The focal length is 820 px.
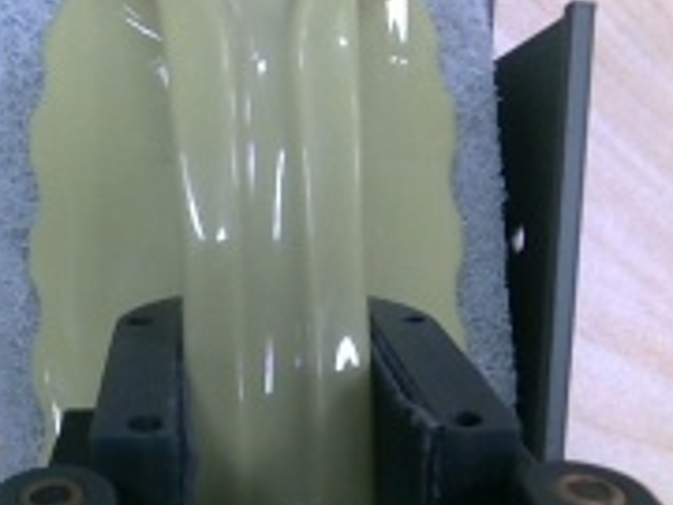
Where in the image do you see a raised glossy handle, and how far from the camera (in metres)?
(256, 114), 0.085 metres

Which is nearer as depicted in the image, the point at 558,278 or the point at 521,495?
the point at 521,495

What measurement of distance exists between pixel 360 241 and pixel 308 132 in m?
0.01

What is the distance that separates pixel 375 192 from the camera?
10.1 centimetres

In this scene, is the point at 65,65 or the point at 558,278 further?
the point at 558,278

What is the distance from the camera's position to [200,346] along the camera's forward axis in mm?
84

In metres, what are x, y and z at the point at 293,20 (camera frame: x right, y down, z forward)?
(-0.005, -0.024, 0.088)

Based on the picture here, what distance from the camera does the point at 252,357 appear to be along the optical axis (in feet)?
0.27

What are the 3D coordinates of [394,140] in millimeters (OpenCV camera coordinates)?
(7, -13, 103)

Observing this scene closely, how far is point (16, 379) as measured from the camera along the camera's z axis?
0.10 meters

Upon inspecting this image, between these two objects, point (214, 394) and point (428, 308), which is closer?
point (214, 394)

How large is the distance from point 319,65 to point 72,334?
0.04 m

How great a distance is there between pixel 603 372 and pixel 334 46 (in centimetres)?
9.7

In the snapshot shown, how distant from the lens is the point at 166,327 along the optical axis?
88 mm

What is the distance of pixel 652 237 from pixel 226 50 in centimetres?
10.3

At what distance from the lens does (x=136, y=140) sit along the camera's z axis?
9.2 cm

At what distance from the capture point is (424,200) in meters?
0.11

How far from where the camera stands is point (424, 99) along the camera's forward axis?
10.7 cm
